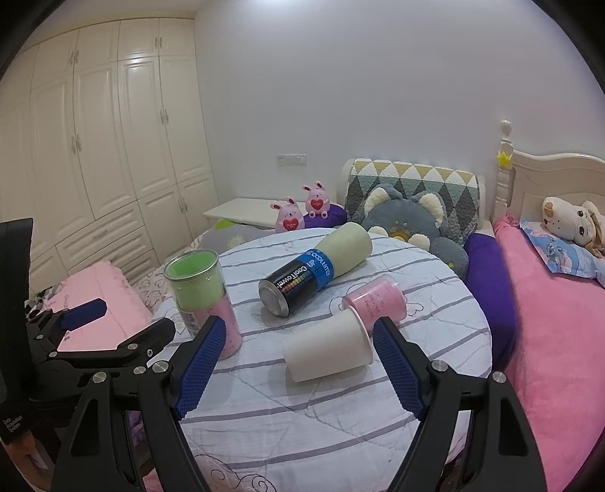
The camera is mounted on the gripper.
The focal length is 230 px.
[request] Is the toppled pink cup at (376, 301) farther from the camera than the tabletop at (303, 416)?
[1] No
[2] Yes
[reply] [2] Yes
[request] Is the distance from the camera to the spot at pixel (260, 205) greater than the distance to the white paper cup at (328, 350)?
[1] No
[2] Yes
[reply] [2] Yes
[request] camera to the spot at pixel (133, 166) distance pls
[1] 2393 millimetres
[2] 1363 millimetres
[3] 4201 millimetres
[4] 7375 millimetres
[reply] [2] 1363 millimetres
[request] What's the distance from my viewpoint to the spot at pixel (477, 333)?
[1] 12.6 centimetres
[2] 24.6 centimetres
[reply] [2] 24.6 centimetres
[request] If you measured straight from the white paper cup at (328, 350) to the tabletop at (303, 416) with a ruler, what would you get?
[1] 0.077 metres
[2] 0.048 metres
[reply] [1] 0.077 metres
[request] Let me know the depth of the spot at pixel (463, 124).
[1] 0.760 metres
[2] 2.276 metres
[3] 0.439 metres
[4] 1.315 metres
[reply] [1] 0.760 metres
